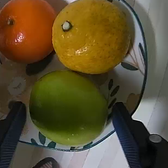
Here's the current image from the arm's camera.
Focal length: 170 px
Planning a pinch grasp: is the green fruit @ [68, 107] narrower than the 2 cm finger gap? no
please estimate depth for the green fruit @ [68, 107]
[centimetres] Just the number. 10.1
